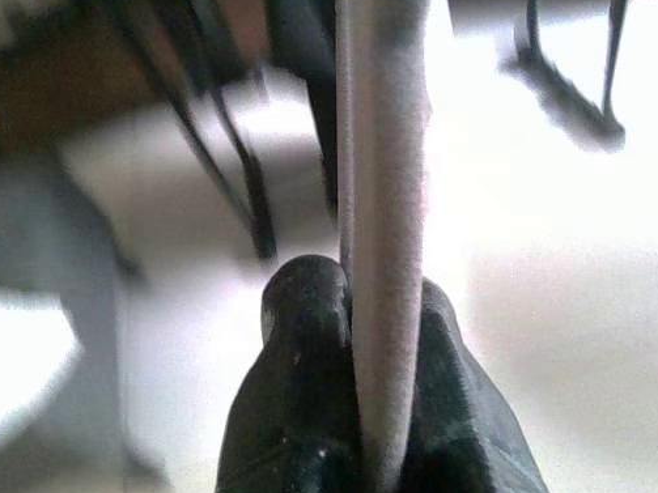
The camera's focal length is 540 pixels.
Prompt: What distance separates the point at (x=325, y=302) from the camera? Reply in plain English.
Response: 2.9 in from the camera.

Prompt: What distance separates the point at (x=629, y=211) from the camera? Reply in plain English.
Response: 35.4 in from the camera.

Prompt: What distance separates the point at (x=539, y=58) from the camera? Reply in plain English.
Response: 44.3 in from the camera.

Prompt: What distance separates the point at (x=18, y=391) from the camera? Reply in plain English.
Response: 21.2 in from the camera.

